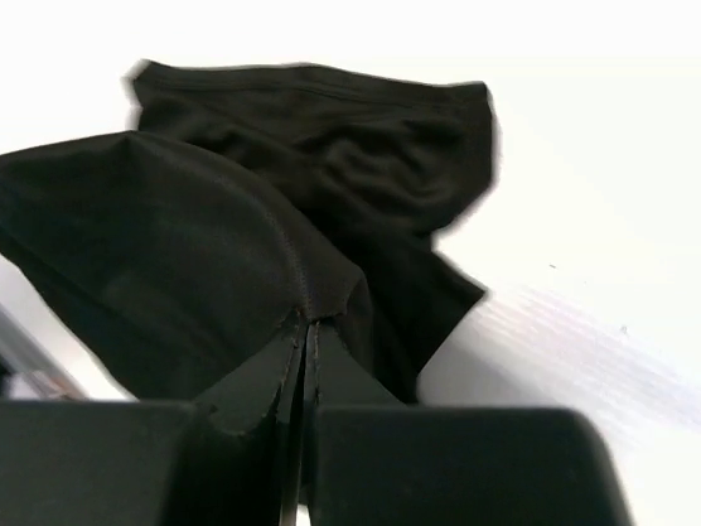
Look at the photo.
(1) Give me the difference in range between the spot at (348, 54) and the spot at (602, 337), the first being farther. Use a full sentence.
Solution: The camera's distance to the spot at (348, 54) is greater than its distance to the spot at (602, 337) by 4.5 cm.
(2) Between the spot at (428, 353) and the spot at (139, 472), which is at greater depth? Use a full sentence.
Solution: Looking at the spot at (428, 353) and the spot at (139, 472), the one further back is the spot at (428, 353).
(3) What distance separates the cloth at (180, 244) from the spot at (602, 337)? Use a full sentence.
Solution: The distance separating the cloth at (180, 244) and the spot at (602, 337) is roughly 18.5 cm.
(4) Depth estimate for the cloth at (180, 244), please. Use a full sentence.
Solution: The cloth at (180, 244) sits 21.2 cm from the camera.
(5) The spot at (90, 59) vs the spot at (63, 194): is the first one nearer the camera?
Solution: No.
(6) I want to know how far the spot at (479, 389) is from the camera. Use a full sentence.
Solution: Measured from the camera, the spot at (479, 389) is 23.7 cm away.
